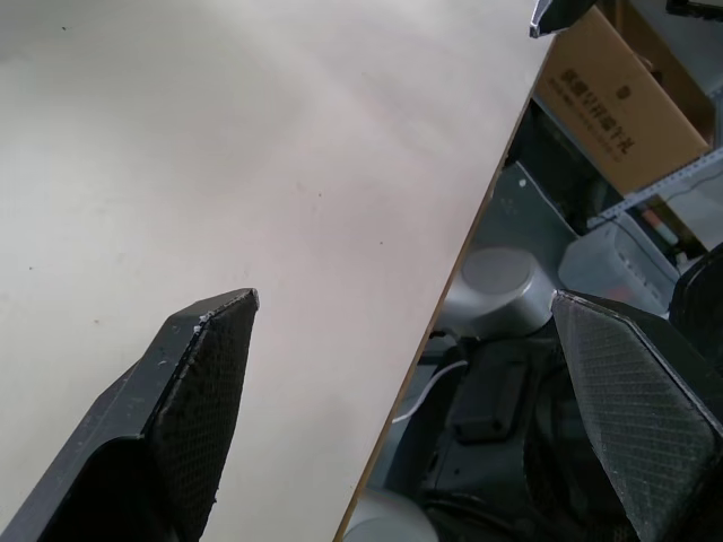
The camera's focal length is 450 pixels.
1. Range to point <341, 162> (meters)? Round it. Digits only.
0.18
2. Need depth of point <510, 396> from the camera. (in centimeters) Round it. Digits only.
33
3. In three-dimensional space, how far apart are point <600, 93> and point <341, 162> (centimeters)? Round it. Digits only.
127
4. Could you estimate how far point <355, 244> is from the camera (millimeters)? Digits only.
167
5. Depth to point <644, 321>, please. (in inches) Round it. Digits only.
3
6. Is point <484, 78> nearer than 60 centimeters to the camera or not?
yes
